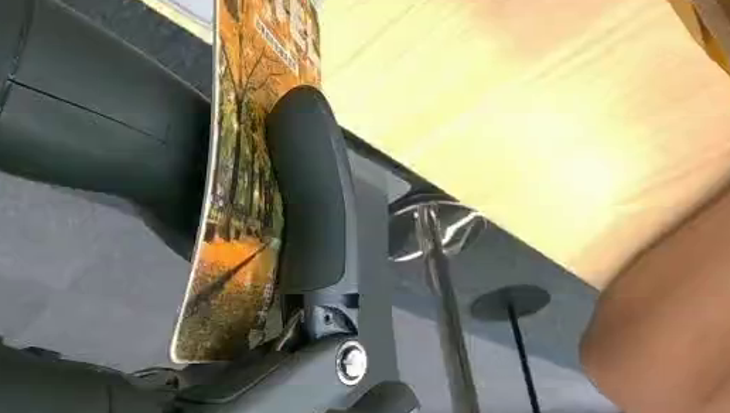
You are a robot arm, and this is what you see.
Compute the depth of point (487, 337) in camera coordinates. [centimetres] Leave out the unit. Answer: 259.8
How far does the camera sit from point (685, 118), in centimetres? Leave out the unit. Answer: 34.3
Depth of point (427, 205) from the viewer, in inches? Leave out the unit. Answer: 68.0
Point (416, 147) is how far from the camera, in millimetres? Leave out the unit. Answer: 329
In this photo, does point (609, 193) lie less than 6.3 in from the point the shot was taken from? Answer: no
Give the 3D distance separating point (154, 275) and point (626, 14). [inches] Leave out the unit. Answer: 71.2
